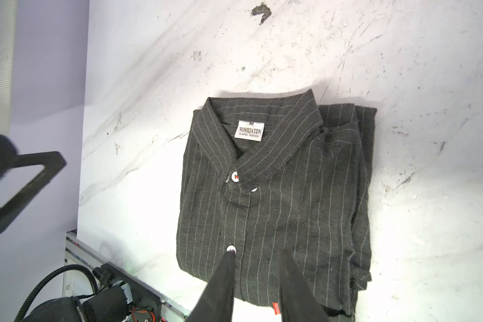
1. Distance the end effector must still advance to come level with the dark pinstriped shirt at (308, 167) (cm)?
Roughly 9.1cm ahead of the tips.
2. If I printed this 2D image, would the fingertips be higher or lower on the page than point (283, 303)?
The fingertips are higher in the 2D image.
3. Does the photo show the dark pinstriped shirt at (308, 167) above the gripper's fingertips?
Yes.
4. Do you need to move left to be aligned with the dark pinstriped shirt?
no
